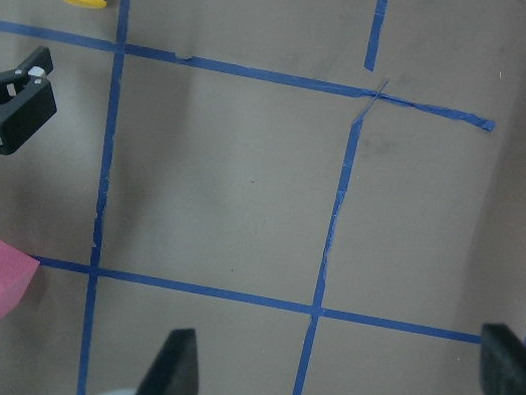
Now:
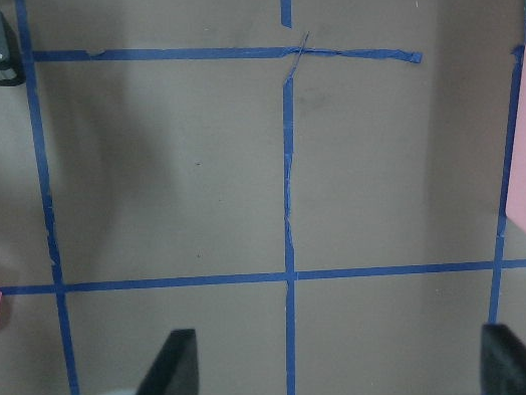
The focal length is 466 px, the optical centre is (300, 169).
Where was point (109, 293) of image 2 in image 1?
[139, 287]
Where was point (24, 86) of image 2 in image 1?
[108, 76]
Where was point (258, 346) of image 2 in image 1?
[268, 372]
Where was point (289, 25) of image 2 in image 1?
[371, 69]
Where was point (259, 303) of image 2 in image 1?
[279, 330]
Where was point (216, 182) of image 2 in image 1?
[266, 203]
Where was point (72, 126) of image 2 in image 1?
[145, 120]
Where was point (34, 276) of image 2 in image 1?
[74, 254]
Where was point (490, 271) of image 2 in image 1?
hidden
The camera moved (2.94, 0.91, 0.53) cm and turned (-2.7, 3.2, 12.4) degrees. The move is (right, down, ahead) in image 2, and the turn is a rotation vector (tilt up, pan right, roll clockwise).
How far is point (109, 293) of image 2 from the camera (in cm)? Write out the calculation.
Match in image 1: (139, 287)
Lens distortion: small
With the camera's turn undone = (139, 287) rotated by (2.7, -3.2, -12.4) degrees = (139, 301)
Disparity in x = 139 - 109 = 30 px
Pixels from centre = 139 - 300 = -161 px
Depth = (focal length * move right - pixels from centre * move ahead) / disparity = (466 * 2.94 - (-161) * 0.53) / 30 = (1370.04 - (-85.33)) / 30 = 1455.37 / 30 = 48.5 cm
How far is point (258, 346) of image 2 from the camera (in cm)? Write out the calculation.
Match in image 1: (268, 372)
Lens distortion: small
With the camera's turn undone = (268, 372) rotated by (2.7, -3.2, -12.4) degrees = (284, 352)
Disparity in x = 284 - 258 = 26 px
Pixels from centre = 284 - 300 = -16 px
Depth = (focal length * move right - pixels from centre * move ahead) / disparity = (466 * 2.94 - (-16) * 0.53) / 26 = (1370.04 - (-8.48)) / 26 = 1378.52 / 26 = 53.0 cm
